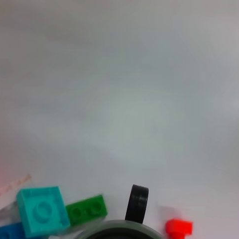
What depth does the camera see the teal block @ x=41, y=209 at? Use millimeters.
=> Approximately 216mm.
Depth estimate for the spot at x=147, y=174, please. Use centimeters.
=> Approximately 26cm.
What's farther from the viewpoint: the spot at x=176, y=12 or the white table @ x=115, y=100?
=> The spot at x=176, y=12.
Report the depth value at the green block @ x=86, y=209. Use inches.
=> Approximately 9in.
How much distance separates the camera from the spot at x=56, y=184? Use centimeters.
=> Approximately 24cm.
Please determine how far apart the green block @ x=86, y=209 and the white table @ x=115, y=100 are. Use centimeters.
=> Approximately 10cm.
